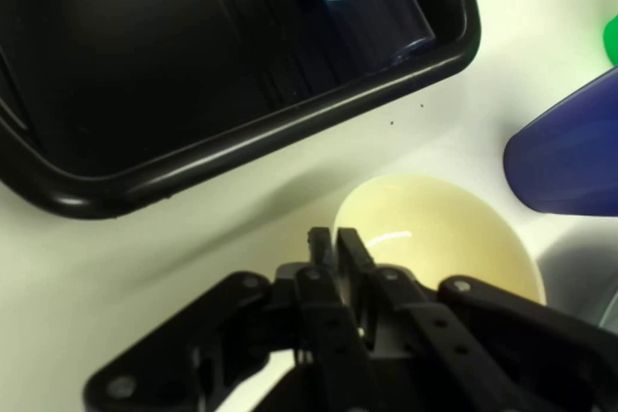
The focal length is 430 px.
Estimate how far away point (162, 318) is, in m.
0.17
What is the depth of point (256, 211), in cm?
19.7
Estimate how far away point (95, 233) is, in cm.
17.4
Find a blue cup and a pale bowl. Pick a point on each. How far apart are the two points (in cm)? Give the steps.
Blue cup: pixel (571, 156), depth ~ 20.3 cm
Pale bowl: pixel (435, 229), depth ~ 18.8 cm
Gap across the image ~ 7.8 cm
Depth gap = 20.3 - 18.8 = 1.5 cm
Straight-line distance = sqrt(gap across the image**2 + depth gap**2) = sqrt(7.8**2 + 1.5**2) = 7.9 cm
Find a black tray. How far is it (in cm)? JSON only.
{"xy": [223, 156], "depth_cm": 16.7}
